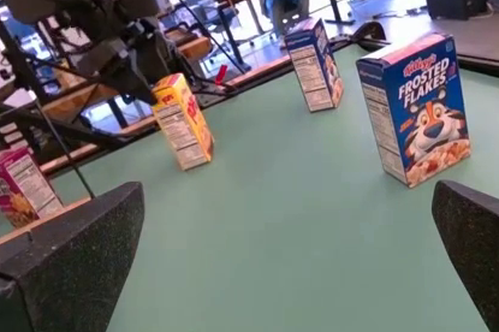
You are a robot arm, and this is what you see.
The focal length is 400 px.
In the image, the sideways direction toward the yellow box at pixel (179, 116) for the gripper is left.
Which way the blue box at pixel (409, 73) moves to reach the yellow box at pixel (179, 116), left or right in the image: left.
toward the yellow box at pixel (179, 116), the camera-relative depth direction for the blue box at pixel (409, 73): farther
